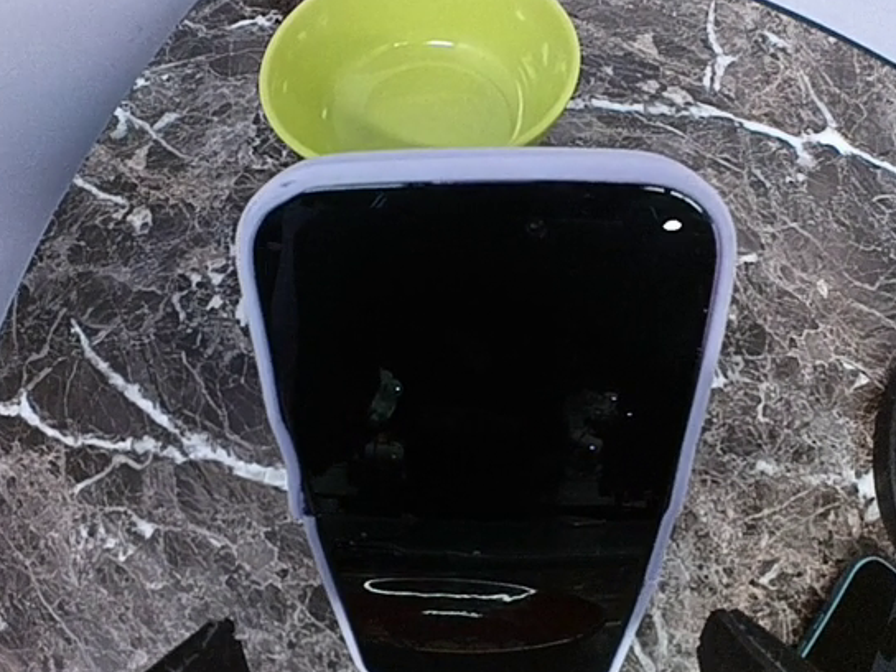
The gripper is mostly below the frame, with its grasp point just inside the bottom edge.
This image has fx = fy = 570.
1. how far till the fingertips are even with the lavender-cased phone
Around 0.7 inches
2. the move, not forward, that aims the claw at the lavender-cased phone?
0.0 inches right, 1.7 inches up
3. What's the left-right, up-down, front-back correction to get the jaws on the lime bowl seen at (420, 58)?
0.9 inches left, 4.5 inches up, 7.4 inches forward
